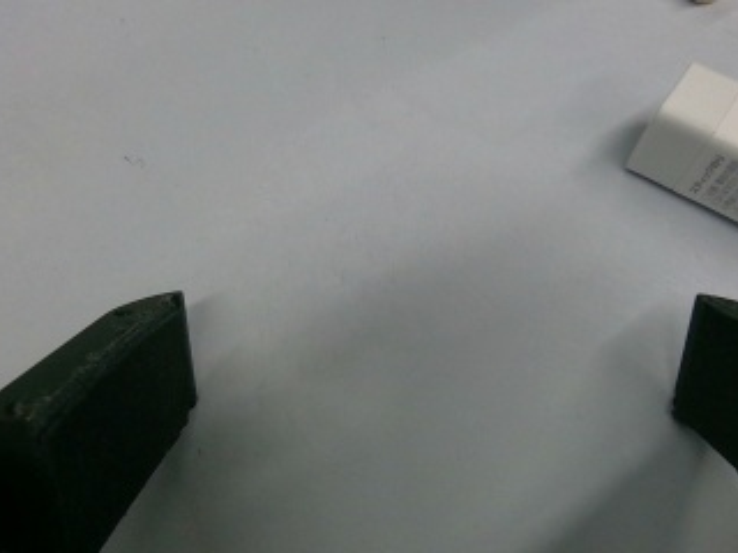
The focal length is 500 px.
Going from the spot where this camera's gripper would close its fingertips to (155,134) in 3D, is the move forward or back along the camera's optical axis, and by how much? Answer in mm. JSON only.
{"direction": "forward", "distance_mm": 18}

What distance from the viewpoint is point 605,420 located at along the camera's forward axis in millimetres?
95

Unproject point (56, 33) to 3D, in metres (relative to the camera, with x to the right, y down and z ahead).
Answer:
(-0.091, -0.071, 0.149)

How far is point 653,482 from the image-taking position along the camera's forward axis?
0.293 feet

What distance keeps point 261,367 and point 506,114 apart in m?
0.087

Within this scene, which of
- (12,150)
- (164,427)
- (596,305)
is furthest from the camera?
(12,150)

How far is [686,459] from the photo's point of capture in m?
0.091

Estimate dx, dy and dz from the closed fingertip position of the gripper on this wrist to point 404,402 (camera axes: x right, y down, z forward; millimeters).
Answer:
(-7, 17, -14)

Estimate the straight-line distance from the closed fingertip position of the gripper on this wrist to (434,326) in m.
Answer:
0.009

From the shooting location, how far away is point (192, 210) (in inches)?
4.74

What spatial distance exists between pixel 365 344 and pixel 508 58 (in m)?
0.090

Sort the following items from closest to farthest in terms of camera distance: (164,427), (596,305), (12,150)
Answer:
(164,427)
(596,305)
(12,150)

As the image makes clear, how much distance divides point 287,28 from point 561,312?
0.110m

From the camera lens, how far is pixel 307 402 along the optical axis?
0.100 meters

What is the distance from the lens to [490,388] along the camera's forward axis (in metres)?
0.099

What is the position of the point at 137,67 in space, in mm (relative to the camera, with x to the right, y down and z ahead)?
(-64, -58, 142)

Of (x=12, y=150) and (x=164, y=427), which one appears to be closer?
(x=164, y=427)

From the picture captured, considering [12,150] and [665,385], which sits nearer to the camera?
[665,385]

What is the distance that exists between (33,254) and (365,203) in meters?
0.077

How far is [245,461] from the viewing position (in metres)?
0.096

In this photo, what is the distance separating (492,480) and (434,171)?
70 millimetres

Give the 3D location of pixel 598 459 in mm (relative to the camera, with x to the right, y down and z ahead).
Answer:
(43, 34, 92)

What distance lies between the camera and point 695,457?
9.1 cm

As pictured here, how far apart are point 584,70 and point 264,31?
91mm

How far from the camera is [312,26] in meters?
0.145

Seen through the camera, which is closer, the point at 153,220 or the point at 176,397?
the point at 176,397

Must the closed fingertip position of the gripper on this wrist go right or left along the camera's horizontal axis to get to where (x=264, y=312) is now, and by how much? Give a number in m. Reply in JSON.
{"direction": "left", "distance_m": 0.037}
